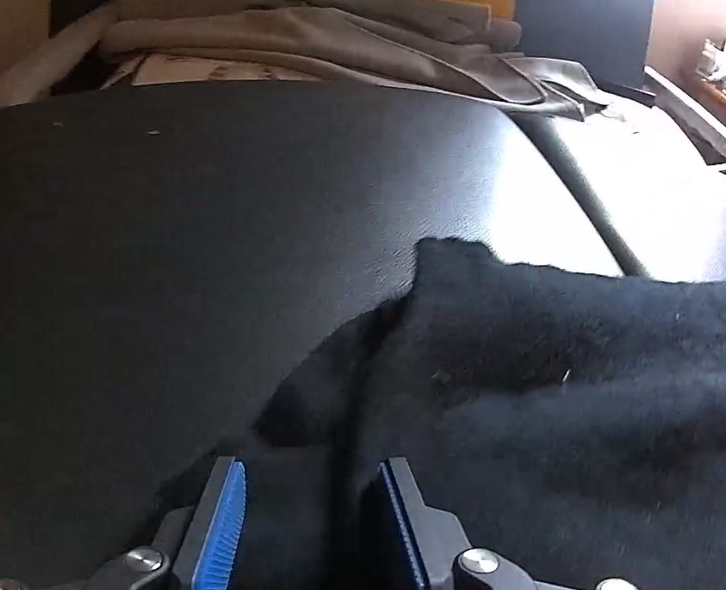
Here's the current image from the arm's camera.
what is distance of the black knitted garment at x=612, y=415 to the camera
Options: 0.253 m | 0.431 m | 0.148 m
0.148 m
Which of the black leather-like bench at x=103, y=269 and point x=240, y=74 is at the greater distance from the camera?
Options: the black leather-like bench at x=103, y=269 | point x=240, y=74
point x=240, y=74
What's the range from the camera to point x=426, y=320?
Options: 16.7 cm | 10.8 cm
16.7 cm
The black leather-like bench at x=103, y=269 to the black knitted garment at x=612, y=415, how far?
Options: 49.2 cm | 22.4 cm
22.4 cm
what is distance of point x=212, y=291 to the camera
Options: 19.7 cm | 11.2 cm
19.7 cm
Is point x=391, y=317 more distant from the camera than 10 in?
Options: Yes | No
No
